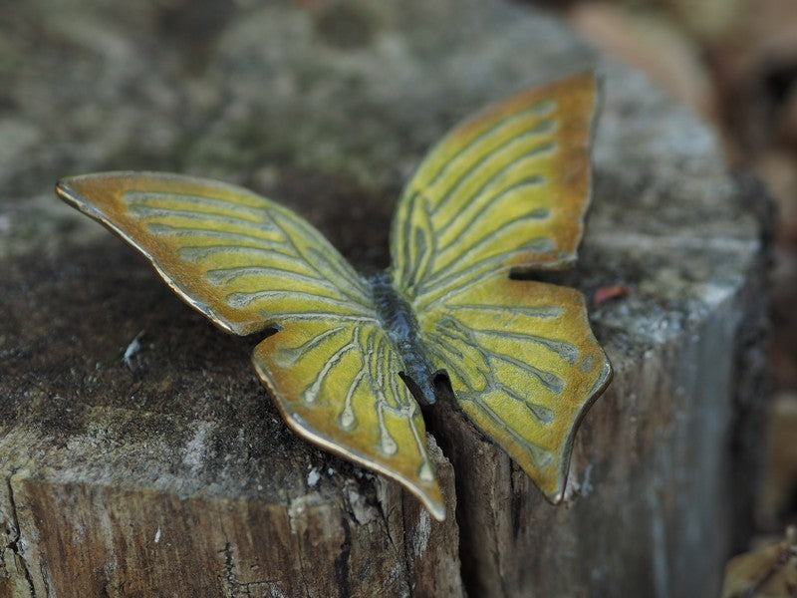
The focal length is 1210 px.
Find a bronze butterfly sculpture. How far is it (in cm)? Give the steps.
Location: (406, 305)
Edges: (56, 189), (586, 313)
Size in the image = sqrt((586 - 56)^2 + (313 - 189)^2) = 544 px
Physical size ≈ 9.5 cm
Depth = focal length * physical size / size in the image = 1210 * 9.5 / 544 = 21.1 cm
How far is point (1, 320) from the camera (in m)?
0.229
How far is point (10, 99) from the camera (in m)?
0.294
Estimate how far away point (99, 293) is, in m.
0.238
